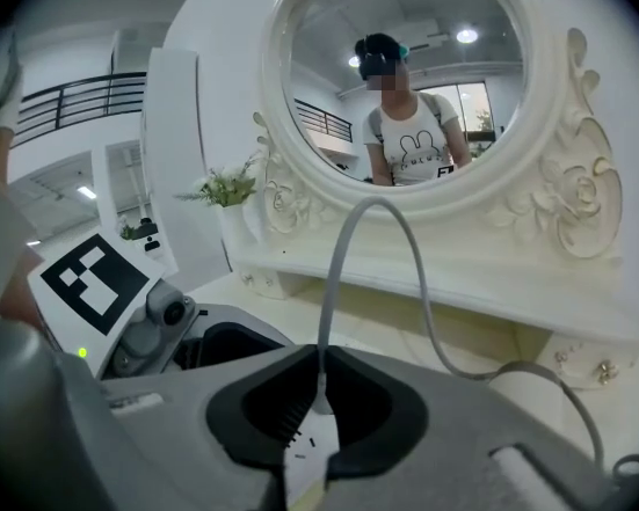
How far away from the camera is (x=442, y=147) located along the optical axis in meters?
0.572

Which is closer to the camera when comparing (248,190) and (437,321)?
(437,321)

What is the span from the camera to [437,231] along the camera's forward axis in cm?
21.9

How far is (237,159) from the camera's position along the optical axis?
488 mm

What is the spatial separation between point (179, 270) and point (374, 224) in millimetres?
863

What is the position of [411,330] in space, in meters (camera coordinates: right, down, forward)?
(0.130, 0.107, 0.218)

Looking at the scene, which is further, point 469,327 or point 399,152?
point 399,152

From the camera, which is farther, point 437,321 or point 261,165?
point 261,165

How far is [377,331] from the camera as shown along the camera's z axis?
9.11 inches

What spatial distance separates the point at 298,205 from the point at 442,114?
0.747m

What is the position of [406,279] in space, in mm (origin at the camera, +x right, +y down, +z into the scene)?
(93, 26, 174)

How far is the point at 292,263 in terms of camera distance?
0.882ft

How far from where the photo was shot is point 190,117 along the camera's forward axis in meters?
0.606

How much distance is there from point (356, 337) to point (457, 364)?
13.5 cm

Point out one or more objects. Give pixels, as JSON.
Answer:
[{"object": "grey cable", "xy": [332, 268]}]

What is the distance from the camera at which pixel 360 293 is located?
1.043 ft

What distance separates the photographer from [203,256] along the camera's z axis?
776mm

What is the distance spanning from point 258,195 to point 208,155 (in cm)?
48.0
